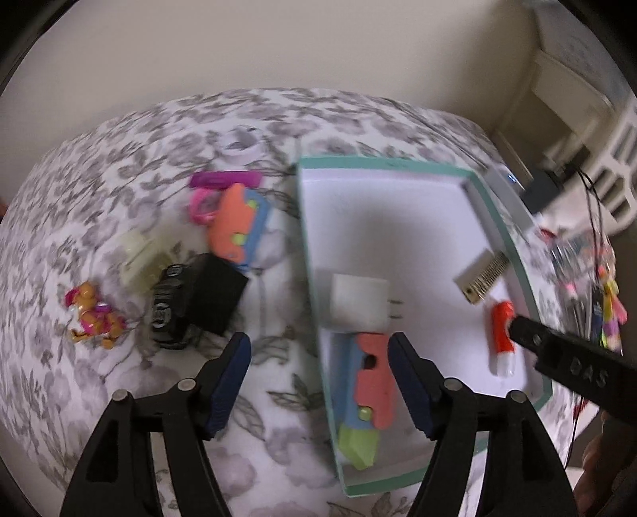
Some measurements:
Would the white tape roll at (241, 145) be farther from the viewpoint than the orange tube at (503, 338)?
yep
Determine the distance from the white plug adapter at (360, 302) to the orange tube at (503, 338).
Around 14.9 centimetres.
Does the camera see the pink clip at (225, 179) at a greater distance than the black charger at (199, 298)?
yep
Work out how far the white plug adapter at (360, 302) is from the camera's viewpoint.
I'd say 16.8 centimetres.
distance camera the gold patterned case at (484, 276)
19.9 centimetres or so.
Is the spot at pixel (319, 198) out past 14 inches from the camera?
nope
